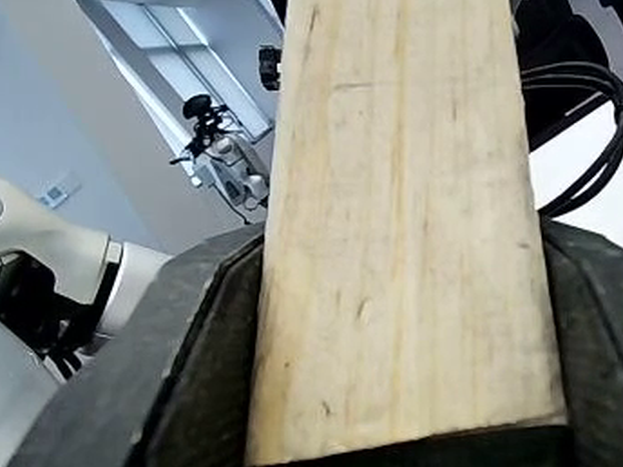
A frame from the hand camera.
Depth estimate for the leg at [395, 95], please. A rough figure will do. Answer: approximately 4 inches
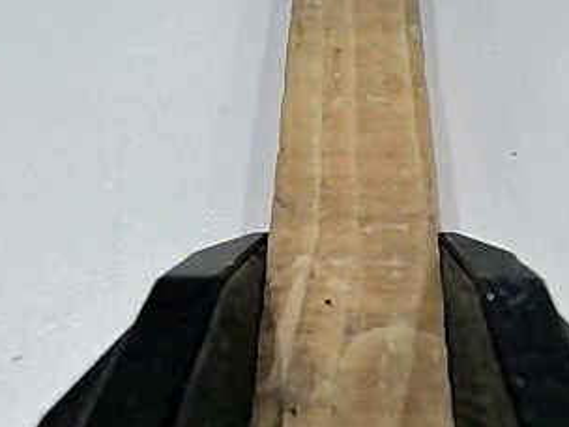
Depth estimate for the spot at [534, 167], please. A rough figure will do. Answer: approximately 4 inches
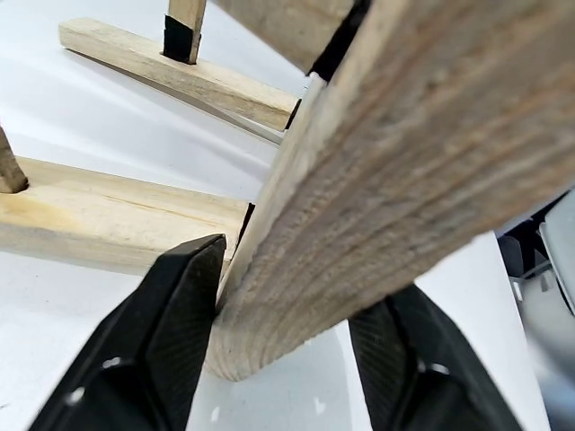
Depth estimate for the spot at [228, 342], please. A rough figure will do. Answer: approximately 3 inches
